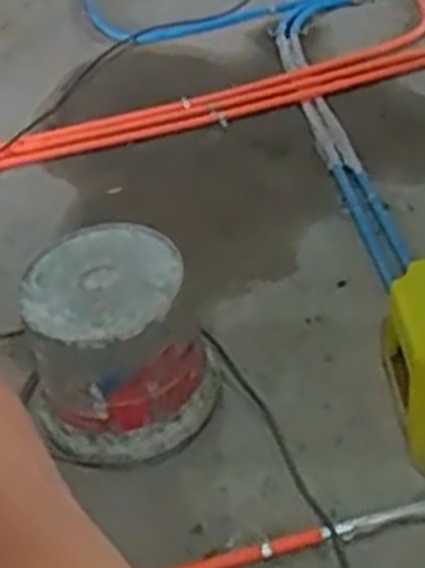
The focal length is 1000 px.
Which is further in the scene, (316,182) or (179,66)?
(179,66)

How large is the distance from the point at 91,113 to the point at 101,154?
0.246 meters

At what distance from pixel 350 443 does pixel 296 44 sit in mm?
1120

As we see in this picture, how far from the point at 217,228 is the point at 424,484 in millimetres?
686

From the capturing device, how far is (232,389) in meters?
1.627

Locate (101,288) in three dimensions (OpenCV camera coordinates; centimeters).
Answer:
(-15.5, 0.5, 143.4)

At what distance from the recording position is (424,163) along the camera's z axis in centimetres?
196.2

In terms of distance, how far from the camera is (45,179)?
81.29 inches

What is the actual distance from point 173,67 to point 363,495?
1257mm

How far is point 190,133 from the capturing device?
2.125 m

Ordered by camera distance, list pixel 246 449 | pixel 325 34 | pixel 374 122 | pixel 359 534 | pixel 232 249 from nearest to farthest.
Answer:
pixel 359 534 → pixel 246 449 → pixel 232 249 → pixel 374 122 → pixel 325 34

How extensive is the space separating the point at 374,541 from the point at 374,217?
619 millimetres

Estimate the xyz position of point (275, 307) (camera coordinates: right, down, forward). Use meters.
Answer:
(0.110, 0.039, 1.745)

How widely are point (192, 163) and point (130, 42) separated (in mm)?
500

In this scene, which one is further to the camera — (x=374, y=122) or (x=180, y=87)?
(x=180, y=87)

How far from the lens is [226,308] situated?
1774 mm

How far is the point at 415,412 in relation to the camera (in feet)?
4.764

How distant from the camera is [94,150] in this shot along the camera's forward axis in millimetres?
2129

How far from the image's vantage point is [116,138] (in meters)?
2.202

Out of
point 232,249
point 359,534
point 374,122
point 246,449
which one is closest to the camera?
point 359,534

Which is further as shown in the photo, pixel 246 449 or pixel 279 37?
pixel 279 37

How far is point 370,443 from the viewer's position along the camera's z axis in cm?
151.5

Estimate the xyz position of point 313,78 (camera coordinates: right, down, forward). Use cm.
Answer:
(22.6, -46.0, 219.3)
